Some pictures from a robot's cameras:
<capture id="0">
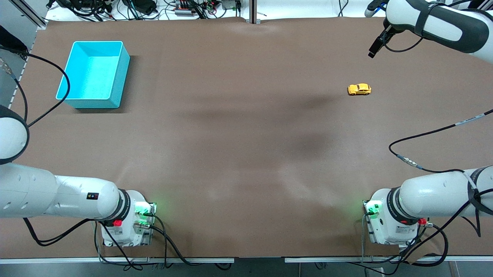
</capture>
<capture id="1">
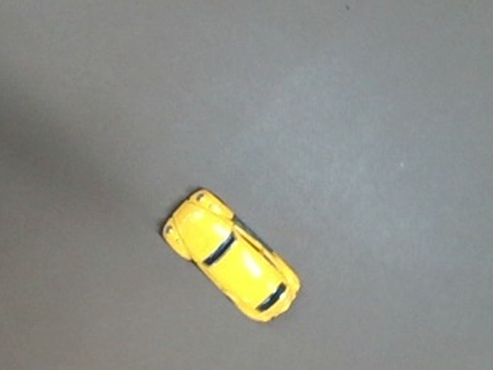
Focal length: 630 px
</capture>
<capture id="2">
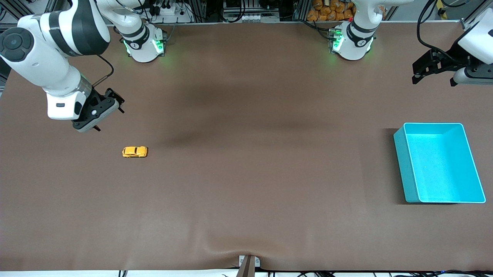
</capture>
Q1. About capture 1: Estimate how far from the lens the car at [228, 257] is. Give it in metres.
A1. 0.418

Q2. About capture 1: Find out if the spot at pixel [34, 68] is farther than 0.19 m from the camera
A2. Yes

